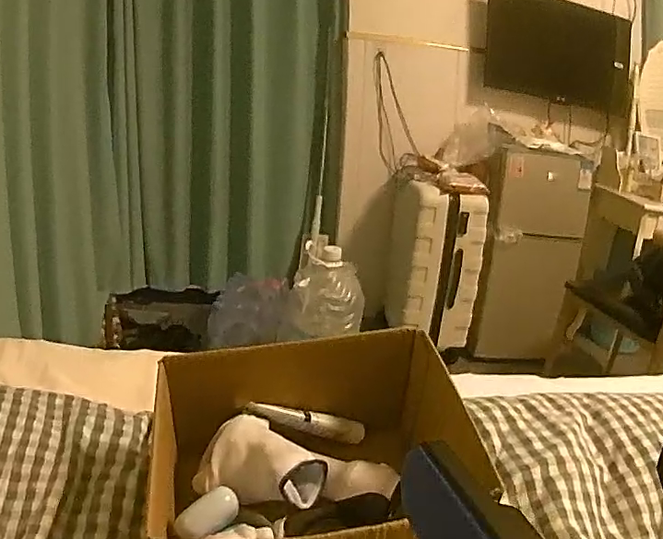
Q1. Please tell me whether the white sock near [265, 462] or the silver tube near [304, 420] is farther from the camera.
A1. The silver tube

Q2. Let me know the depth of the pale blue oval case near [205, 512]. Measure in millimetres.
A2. About 350mm

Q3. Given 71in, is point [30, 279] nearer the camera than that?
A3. Yes

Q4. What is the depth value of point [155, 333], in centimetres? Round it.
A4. About 192cm

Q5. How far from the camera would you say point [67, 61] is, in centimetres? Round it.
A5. About 153cm

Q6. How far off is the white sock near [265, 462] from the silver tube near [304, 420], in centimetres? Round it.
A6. About 8cm

